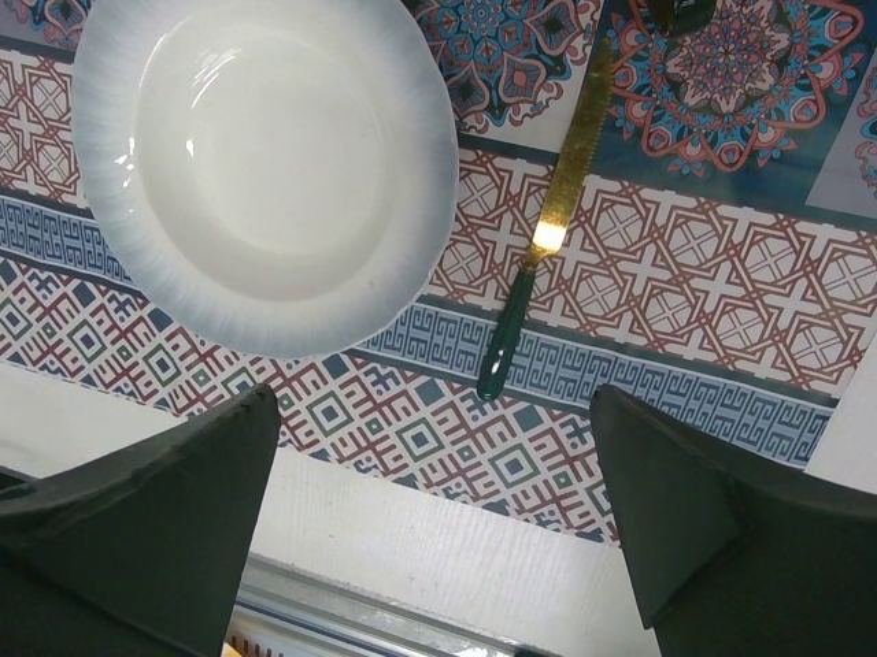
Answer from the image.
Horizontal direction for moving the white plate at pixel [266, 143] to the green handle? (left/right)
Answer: right
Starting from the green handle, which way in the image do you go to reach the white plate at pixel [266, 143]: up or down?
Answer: up
